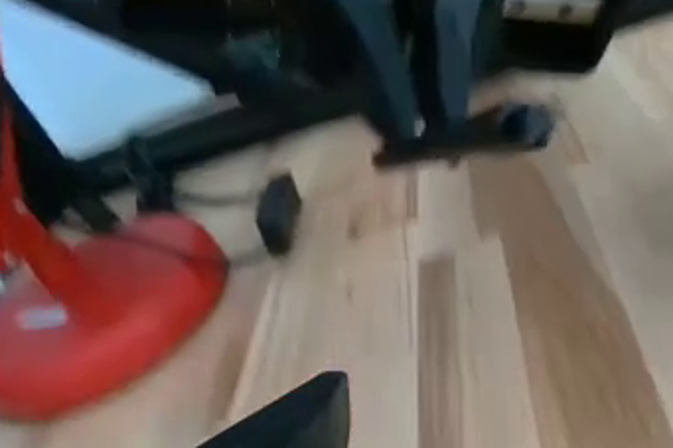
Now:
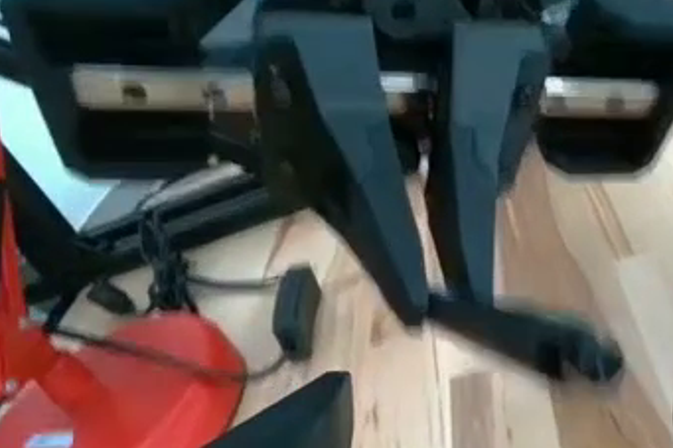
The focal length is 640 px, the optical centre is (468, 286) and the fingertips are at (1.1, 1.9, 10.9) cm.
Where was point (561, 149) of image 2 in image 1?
[521, 49]
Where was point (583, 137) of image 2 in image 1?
[539, 41]
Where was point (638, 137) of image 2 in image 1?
[586, 41]
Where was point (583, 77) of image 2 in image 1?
out of view
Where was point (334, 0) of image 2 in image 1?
out of view
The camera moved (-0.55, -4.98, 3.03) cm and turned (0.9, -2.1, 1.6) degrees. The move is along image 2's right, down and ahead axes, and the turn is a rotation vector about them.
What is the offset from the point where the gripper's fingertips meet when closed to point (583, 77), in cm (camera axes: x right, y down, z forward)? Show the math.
Match in image 1: out of view, so can't triangulate
Depth ≈ 20.2 cm
Right of the camera = (x − centre x) × depth / focal length = (583 − 468) × 20.2 / 640 = 3.6 cm
Down from the camera = (y − centre y) × depth / focal length = (77 − 286) × 20.2 / 640 = -6.6 cm
From the fingertips = (right, down, depth) − fingertips = (3.6, -6.6, 20.2) − (1.1, 1.9, 10.9) = (2.5, -8.5, 9.3) cm
Is that point where the fingertips would close? no
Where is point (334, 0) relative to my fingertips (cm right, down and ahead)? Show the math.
Match in image 1: out of view, so can't triangulate
Depth ≈ 17.0 cm
Right of the camera = (x − centre x) × depth / focal length = (334 − 468) × 17.0 / 640 = -3.6 cm
Down from the camera = (y − centre y) × depth / focal length = (0 − 286) × 17.0 / 640 = -7.6 cm
From the fingertips = (right, down, depth) − fingertips = (-3.6, -7.6, 17.0) − (1.1, 1.9, 10.9) = (-4.7, -9.5, 6.1) cm
Is that point where the fingertips would close? no
